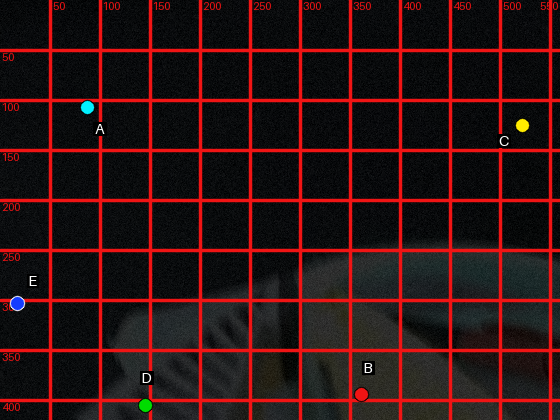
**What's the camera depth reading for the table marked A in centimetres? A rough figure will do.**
36

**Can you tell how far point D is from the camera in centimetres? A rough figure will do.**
10

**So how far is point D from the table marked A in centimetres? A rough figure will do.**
29

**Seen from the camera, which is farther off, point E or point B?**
point E

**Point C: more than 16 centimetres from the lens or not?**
Yes.

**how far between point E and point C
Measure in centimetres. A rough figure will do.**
26

